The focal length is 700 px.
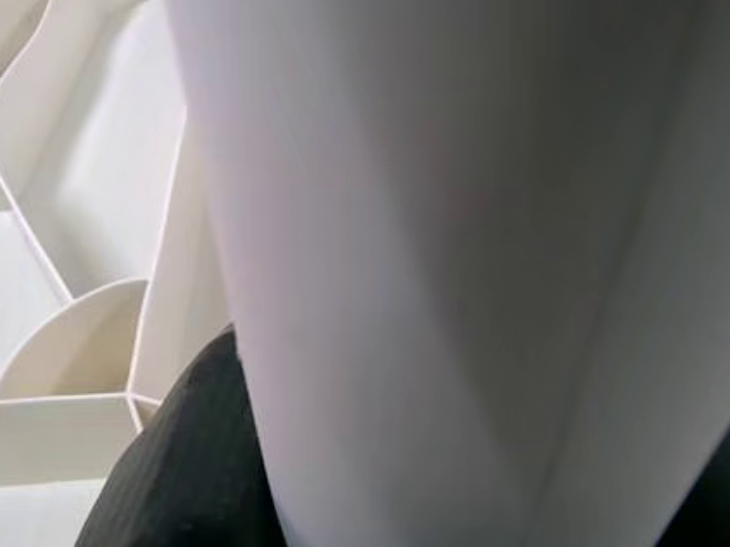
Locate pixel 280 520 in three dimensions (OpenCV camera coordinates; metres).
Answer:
(-0.008, 0.022, 0.062)

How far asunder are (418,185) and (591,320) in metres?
0.017

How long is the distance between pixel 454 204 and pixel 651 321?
0.059 feet

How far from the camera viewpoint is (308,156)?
0.168 ft

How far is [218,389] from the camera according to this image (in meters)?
0.066

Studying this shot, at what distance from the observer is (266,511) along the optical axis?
0.199ft

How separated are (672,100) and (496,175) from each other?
0.039ft

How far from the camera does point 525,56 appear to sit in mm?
42

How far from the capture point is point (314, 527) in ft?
0.193

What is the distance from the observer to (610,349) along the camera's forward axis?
5.3 centimetres

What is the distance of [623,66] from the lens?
42mm

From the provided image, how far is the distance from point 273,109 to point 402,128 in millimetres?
10

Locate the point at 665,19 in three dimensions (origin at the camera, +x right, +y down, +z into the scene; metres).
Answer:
(0.018, -0.015, 0.041)

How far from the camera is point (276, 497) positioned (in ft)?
0.201

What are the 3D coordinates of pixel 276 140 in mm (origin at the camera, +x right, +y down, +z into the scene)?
(-7, -10, 52)

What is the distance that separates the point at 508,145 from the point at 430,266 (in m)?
0.011

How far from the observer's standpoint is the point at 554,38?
4.2 centimetres
